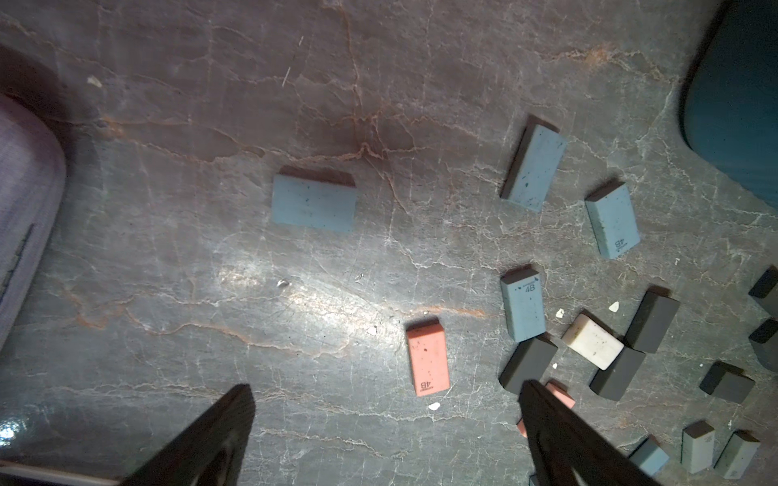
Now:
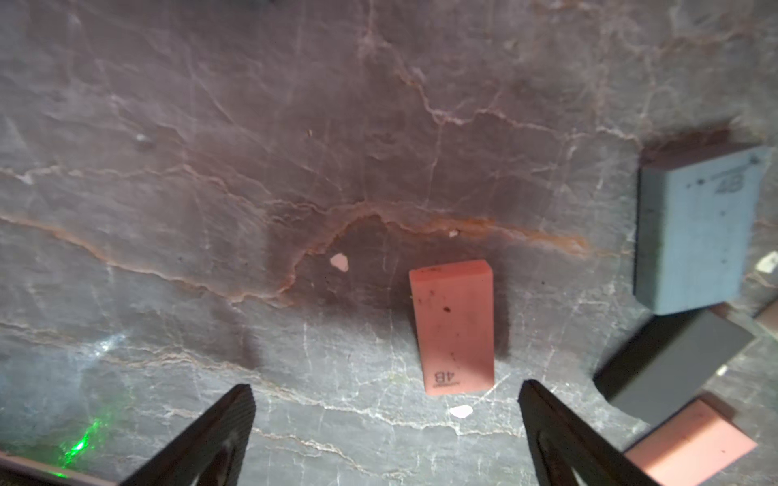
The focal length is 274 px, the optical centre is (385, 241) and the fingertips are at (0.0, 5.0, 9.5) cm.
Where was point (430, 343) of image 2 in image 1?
[417, 367]
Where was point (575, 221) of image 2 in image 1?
[477, 303]
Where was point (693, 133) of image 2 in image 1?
[518, 266]
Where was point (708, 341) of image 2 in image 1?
[539, 352]
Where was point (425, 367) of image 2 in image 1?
[415, 381]
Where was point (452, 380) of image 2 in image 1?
[429, 386]
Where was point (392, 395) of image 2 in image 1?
[397, 401]
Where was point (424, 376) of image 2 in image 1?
[414, 387]
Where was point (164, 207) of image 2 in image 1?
[286, 312]
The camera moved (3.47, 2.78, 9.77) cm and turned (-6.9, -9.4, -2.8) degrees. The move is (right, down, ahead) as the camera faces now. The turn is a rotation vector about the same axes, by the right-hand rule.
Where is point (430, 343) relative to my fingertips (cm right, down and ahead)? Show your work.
In image 1: (417, 367)
Lens distortion: small
With the camera's turn undone = (417, 367) rotated by (6.9, 9.4, 2.8) degrees = (456, 335)
Shift in x = 456 - 430 = 26 px
Pixels from centre = 456 - 385 = 71 px
Depth = (focal length * move right - pixels from centre * move ahead) / shift = (274 * 3.47 - 71 * 9.77) / 26 = (950.78 - 693.67) / 26 = 257.11 / 26 = 9.9 cm
Right of the camera ~ 1.6 cm
Down from the camera ~ 3.5 cm
From the fingertips = (right, down, depth) - fingertips = (1.6, 3.5, 9.9) - (0.0, 5.0, 9.5) = (1.6, -1.5, 0.4) cm
Would closing now pinch that exact spot? maybe
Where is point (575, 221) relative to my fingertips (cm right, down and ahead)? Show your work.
In image 1: (477, 303)
Lens distortion: small, but non-square pixels can throw off triangulation
Estimated depth ~ 8.7 cm
Right of the camera = (x - centre x) * depth / focal length = (575 - 385) * 8.7 / 274 = 6.0 cm
Down from the camera = (y - centre y) * depth / focal length = (221 - 241) * 8.7 / 274 = -0.6 cm
From the fingertips = (right, down, depth) - fingertips = (6.0, -0.6, 8.7) - (0.0, 5.0, 9.5) = (6.0, -5.6, -0.8) cm
Would closing now pinch that exact spot? no
